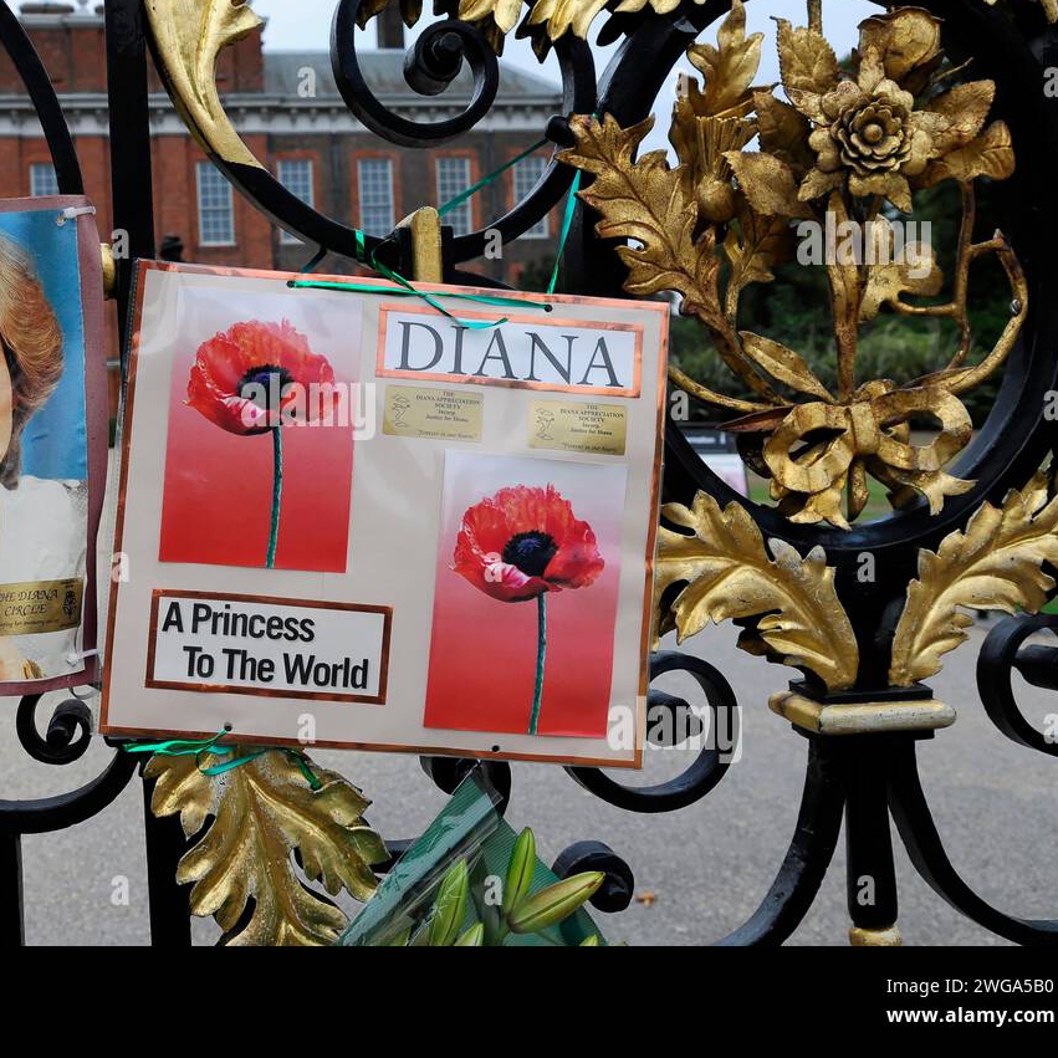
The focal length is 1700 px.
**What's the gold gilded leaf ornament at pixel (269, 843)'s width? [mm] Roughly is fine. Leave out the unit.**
153

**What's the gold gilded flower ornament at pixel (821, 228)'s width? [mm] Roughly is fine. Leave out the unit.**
242

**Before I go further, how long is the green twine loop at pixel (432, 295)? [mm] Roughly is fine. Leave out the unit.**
173

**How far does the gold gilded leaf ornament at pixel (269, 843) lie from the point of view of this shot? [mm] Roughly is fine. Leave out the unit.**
1000

